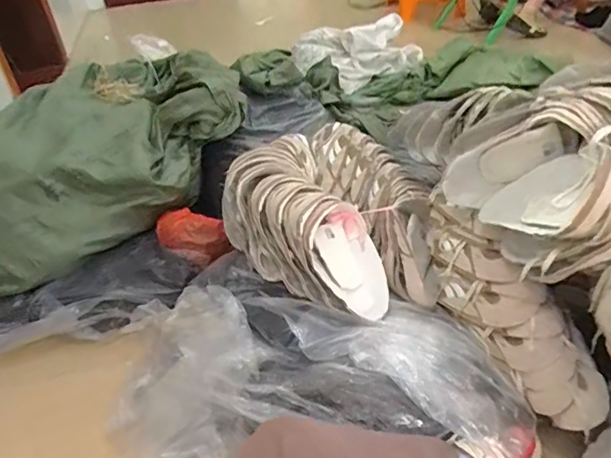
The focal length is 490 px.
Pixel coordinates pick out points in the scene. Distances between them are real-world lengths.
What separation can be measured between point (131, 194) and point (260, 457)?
846mm

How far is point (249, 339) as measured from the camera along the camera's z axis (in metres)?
0.804

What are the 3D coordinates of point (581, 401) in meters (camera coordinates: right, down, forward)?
(0.418, 0.262, 0.746)

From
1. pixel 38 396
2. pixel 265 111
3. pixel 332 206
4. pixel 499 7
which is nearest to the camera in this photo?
pixel 332 206

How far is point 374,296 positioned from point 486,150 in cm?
32.2

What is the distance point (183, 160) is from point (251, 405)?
74.3cm

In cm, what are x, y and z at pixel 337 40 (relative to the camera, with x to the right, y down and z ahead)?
(13.2, -76.8, 200.9)

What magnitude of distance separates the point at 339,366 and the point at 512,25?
2326 millimetres

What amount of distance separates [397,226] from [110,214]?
69.2 cm

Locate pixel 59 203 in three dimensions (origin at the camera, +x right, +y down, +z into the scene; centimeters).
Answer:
(-57.6, -6.1, 115.3)

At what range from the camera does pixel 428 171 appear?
122.2 cm

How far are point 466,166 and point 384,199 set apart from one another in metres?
0.207

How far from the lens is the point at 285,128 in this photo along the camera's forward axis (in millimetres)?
1472

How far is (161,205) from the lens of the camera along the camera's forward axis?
3.984 ft

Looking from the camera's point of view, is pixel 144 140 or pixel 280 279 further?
pixel 144 140

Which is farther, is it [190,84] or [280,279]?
[190,84]

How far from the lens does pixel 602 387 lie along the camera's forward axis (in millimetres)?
759

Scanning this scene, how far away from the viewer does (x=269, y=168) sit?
3.202 ft

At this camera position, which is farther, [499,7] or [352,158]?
[499,7]

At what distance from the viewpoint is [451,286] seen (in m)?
0.893

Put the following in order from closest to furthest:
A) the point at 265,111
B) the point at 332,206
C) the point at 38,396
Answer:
the point at 332,206 < the point at 38,396 < the point at 265,111

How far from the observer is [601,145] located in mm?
712

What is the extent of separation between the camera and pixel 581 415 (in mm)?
741
